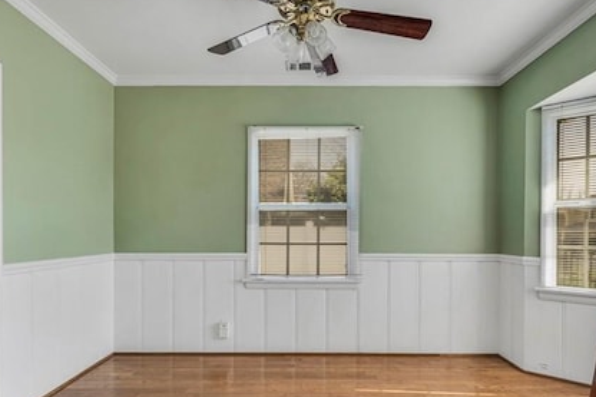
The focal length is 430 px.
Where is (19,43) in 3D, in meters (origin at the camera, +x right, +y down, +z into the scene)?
(-1.72, -0.94, 2.83)

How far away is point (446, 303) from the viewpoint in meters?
3.79

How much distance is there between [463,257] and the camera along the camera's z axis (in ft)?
12.5

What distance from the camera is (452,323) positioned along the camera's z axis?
3.77m

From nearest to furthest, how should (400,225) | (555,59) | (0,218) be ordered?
(0,218) → (555,59) → (400,225)

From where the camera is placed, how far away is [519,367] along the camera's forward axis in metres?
3.36

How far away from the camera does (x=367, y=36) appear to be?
3.11 meters

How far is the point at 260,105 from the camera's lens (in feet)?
13.2

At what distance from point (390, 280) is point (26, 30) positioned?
3.27m

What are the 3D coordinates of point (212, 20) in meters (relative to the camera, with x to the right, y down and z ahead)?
(-0.55, -1.15, 2.96)

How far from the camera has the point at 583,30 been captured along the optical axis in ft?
9.19

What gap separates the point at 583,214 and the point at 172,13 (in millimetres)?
3250

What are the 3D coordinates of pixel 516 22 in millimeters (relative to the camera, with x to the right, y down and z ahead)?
(1449, -1154, 2909)

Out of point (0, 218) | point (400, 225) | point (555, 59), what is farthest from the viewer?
point (400, 225)

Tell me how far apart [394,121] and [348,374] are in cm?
225

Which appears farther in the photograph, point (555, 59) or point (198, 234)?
point (198, 234)

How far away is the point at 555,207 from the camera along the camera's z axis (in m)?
3.35

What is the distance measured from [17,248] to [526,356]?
3755mm

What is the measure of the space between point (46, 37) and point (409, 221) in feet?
10.2

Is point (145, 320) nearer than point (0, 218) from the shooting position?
No

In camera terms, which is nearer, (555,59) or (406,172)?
(555,59)

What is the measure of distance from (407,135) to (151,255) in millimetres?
2583

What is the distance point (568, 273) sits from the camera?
10.6 feet
